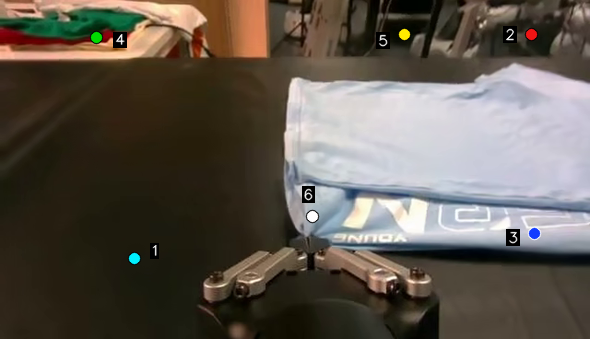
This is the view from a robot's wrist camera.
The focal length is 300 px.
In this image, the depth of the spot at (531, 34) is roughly 172.5 cm.
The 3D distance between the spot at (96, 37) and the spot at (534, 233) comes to 73.9 cm.
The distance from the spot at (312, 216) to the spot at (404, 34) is 398.5 cm.
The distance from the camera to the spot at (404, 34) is 361.8 cm.
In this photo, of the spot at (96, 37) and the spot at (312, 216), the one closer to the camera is the spot at (312, 216).
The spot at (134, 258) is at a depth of 22.4 cm.
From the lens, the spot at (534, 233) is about 23.4 cm away.
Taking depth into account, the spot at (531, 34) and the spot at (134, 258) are 227.2 cm apart.
